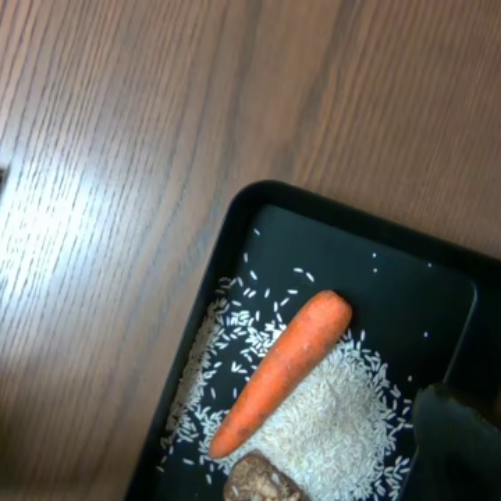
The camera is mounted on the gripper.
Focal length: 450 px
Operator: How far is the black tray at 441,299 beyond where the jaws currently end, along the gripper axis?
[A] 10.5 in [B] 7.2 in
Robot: [B]
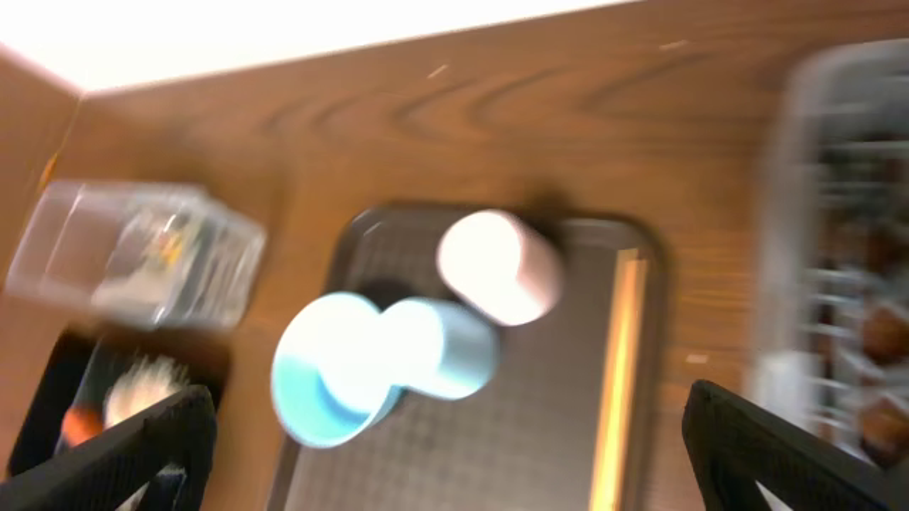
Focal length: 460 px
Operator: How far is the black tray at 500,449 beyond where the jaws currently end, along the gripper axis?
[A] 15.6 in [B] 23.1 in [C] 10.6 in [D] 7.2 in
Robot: [D]
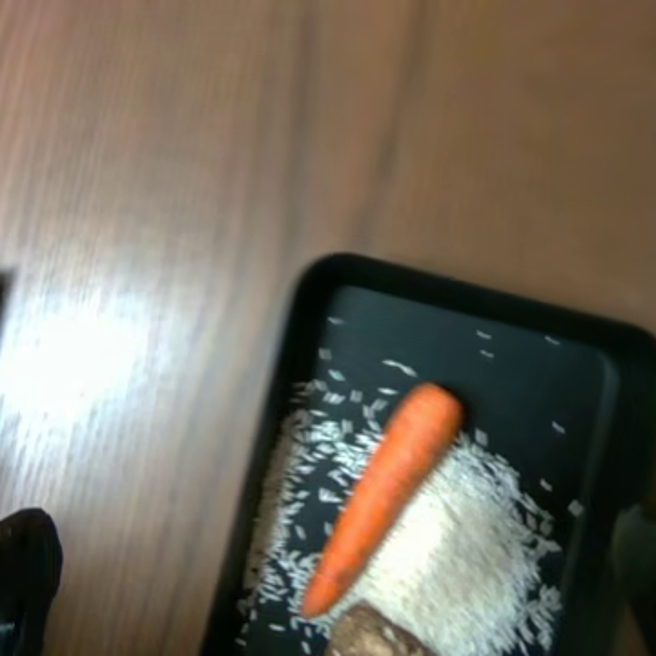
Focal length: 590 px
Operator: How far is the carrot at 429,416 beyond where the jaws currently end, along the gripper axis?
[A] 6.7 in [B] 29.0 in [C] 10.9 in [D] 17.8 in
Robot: [A]
